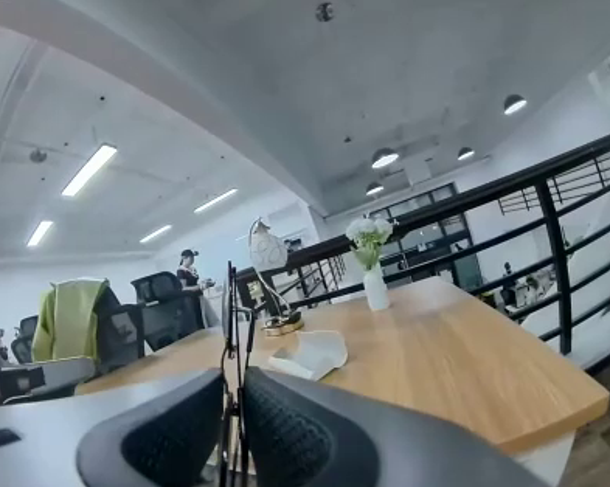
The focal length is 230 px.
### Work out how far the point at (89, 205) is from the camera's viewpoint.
That's 3.694 metres.

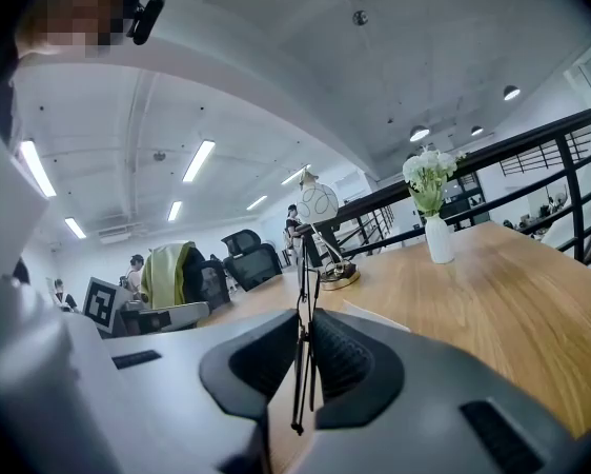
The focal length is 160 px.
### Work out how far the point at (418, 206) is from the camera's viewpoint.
That's 0.331 metres.

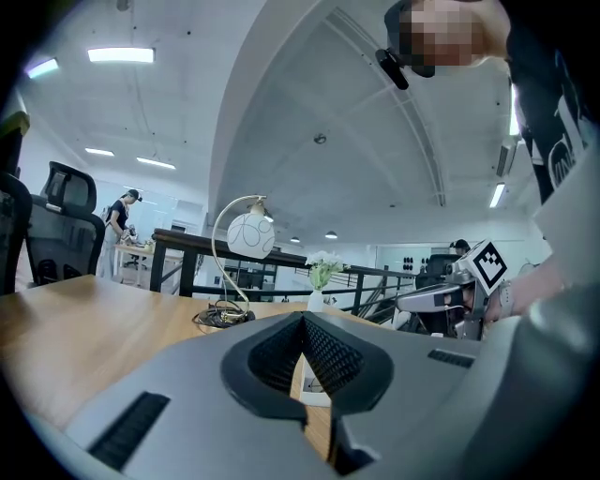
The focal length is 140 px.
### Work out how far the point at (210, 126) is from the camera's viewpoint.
That's 2.457 metres.

